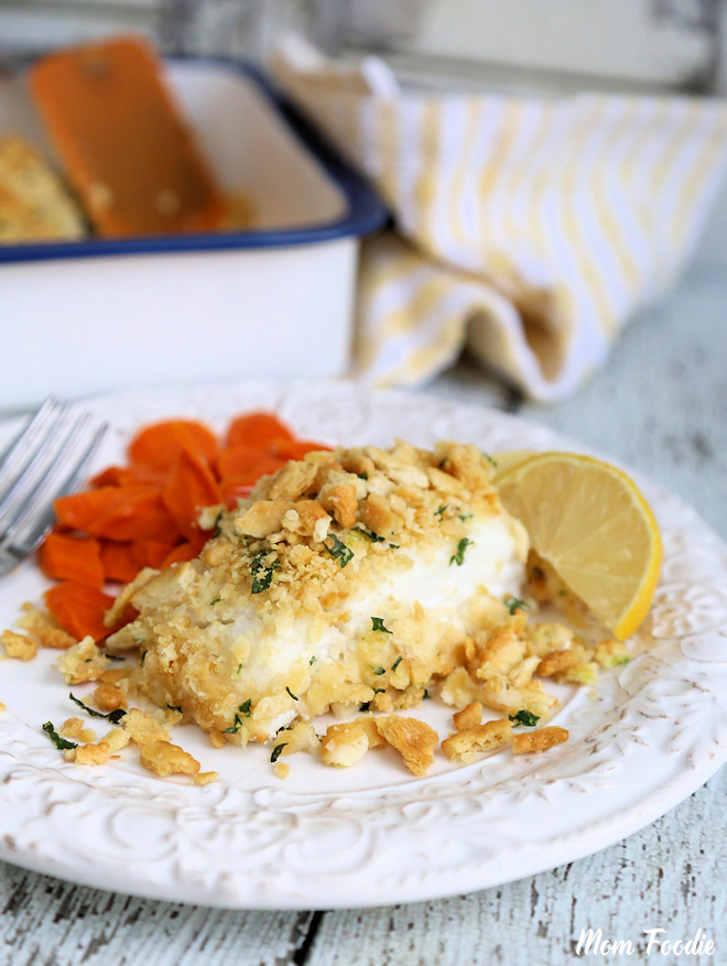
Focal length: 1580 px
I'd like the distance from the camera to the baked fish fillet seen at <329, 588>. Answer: Approximately 42.3 centimeters
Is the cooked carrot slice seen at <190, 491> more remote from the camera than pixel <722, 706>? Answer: Yes
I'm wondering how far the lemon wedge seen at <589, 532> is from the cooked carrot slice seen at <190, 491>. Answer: Approximately 12.0 centimeters
